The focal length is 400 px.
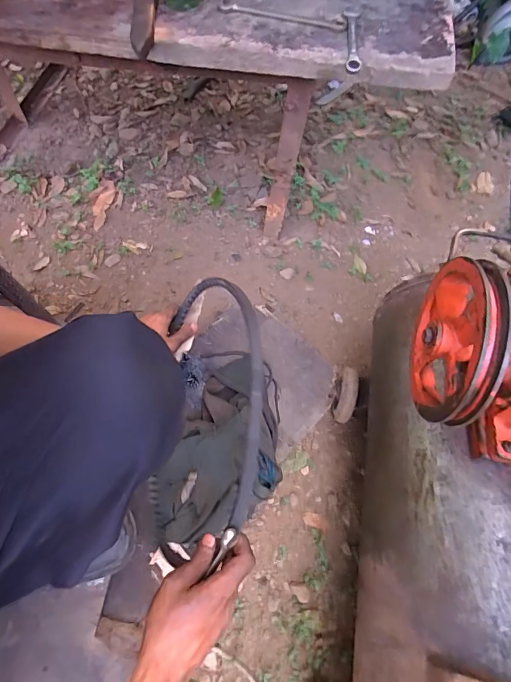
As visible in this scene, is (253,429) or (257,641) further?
(257,641)

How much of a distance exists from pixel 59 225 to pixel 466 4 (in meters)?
1.46

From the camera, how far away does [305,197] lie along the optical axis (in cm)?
95.0

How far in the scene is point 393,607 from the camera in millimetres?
418

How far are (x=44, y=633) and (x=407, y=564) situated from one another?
1.539 ft

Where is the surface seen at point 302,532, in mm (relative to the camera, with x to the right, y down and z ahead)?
(66, 292, 657)

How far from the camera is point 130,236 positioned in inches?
34.38

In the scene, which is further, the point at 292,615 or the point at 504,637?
the point at 292,615

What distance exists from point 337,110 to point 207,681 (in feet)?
4.10

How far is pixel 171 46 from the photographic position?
48.4 cm

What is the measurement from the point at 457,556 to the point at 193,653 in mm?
251

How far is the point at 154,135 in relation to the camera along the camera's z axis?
1011mm

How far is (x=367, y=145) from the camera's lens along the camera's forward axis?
103.1 cm

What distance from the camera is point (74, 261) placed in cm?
82.4

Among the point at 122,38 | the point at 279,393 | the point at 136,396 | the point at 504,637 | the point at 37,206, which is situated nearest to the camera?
the point at 136,396

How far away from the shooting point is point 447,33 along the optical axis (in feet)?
1.73

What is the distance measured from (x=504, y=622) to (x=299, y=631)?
0.31m

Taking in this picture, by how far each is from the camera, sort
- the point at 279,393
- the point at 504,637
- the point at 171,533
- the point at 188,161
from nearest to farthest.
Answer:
the point at 504,637 → the point at 171,533 → the point at 279,393 → the point at 188,161

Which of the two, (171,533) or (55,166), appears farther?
(55,166)

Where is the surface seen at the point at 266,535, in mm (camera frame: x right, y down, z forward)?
(10, 298, 653)

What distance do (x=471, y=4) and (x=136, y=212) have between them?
1.27 m

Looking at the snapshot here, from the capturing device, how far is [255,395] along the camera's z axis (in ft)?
1.42

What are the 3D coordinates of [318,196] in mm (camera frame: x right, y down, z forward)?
(146, -355, 963)
